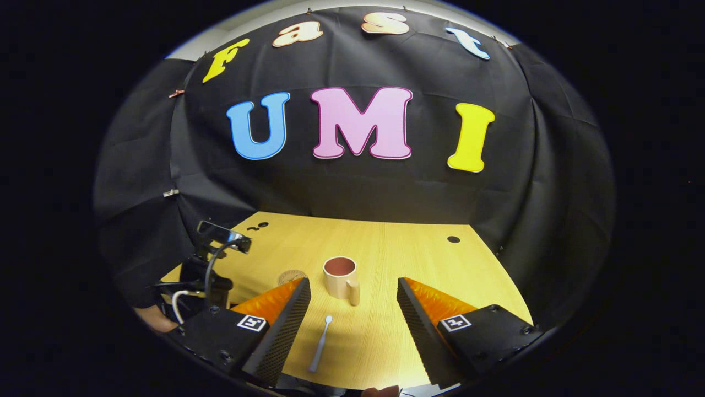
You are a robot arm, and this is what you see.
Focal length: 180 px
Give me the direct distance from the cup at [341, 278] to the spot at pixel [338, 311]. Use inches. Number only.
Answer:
4.0
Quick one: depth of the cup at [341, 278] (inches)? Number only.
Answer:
13.4
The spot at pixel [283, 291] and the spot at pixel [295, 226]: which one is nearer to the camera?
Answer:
spot at pixel [283, 291]
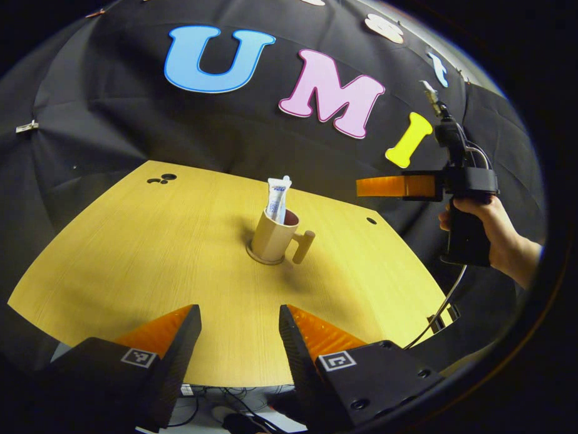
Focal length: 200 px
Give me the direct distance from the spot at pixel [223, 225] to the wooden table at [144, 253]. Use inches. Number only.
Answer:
8.0
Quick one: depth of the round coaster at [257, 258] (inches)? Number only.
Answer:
15.7
